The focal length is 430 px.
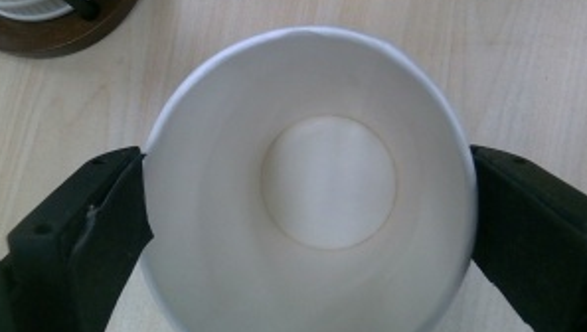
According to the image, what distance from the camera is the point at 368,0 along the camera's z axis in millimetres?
192

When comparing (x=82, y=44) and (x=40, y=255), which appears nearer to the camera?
(x=40, y=255)

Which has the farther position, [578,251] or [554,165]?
[554,165]

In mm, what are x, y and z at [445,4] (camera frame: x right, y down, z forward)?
(68, -72, 194)

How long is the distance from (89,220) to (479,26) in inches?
7.26

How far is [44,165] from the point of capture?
0.186 metres

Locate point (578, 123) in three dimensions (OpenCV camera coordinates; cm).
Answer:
(12.3, -1.9, 19.3)

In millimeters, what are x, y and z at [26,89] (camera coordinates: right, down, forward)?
(-123, -35, 186)

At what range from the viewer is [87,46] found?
0.610ft

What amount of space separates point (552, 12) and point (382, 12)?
75 mm

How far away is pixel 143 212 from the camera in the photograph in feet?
0.304

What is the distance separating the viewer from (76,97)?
0.613ft

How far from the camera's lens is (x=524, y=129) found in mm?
193

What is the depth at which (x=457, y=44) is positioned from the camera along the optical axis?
0.193 metres

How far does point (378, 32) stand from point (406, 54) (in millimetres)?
16

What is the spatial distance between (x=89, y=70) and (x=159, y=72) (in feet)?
0.106

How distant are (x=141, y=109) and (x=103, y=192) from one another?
12.1 cm

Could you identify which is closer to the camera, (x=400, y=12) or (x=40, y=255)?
(x=40, y=255)

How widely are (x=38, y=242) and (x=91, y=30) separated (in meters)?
0.146

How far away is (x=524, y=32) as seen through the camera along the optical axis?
19.4 cm

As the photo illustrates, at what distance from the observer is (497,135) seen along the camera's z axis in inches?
7.57
